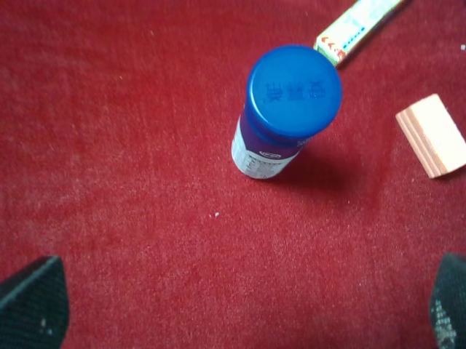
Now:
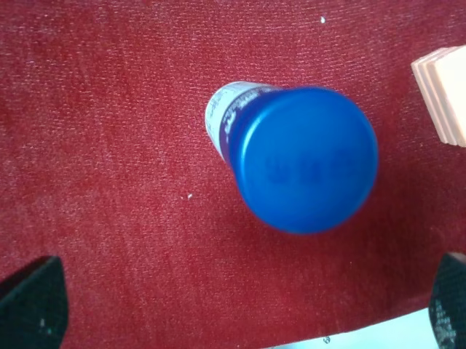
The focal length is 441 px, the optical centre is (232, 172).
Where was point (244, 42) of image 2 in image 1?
hidden
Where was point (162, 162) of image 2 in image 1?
[195, 186]
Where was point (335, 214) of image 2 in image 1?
[309, 124]
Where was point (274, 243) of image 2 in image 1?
[289, 262]
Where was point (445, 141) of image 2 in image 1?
[432, 175]
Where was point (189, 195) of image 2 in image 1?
[216, 214]
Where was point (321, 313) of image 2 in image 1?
[336, 336]
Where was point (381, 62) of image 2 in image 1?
[370, 114]
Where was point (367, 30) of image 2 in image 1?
[357, 91]
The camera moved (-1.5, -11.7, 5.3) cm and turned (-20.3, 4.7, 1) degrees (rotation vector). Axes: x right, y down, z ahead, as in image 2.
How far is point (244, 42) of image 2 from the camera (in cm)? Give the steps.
Match in image 1: hidden, so can't triangulate
Estimated depth ≈ 31.1 cm
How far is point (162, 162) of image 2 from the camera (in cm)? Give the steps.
Match in image 1: (195, 186)
Lens distortion: small
Corrected for the turn = (195, 186) rotated by (20.3, -4.7, -1) degrees = (154, 25)
Disparity in y = 25 - 162 = -137 px
Pixels from centre = 25 - 172 = -147 px
Depth = (focal length × move down - pixels from centre × move ahead) / disparity = (441 × (-11.7) - (-147) × 5.3) / (-137) = (-5159.7 - (-779.1)) / (-137) = -4380.6 / (-137) = 32.0 cm
